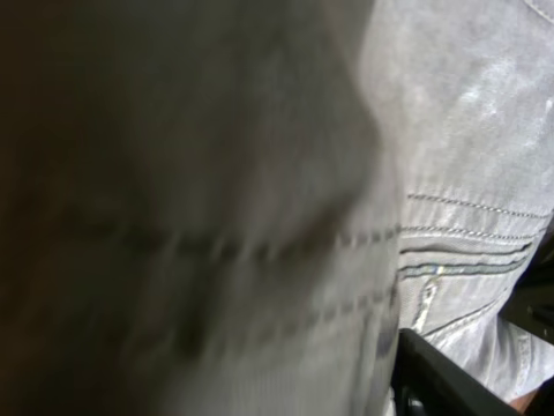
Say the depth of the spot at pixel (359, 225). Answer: roughly 10.9 cm
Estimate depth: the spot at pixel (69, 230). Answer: roughly 7.3 cm
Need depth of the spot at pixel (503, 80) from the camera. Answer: roughly 14.2 cm
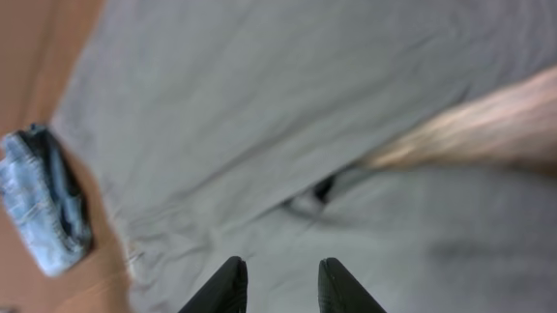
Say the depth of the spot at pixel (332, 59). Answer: roughly 19.7 cm
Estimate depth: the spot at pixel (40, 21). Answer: roughly 46.8 cm
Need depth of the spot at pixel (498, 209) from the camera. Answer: roughly 15.5 cm
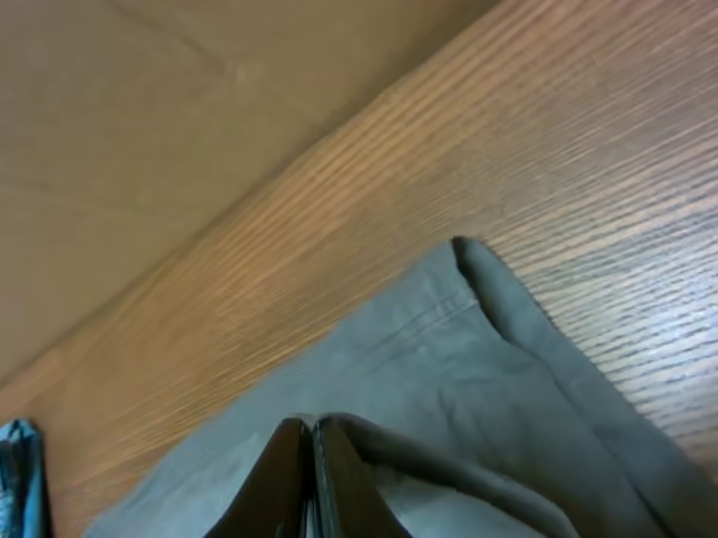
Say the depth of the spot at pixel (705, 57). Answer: roughly 23.6 cm
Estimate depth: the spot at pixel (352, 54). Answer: roughly 29.8 cm
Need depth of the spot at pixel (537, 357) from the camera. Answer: roughly 24.9 cm
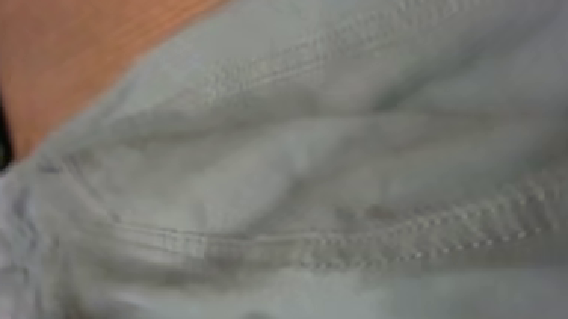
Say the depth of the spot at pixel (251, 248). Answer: roughly 20.2 cm
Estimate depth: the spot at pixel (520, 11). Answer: roughly 13.2 cm
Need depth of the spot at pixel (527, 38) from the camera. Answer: roughly 13.1 cm
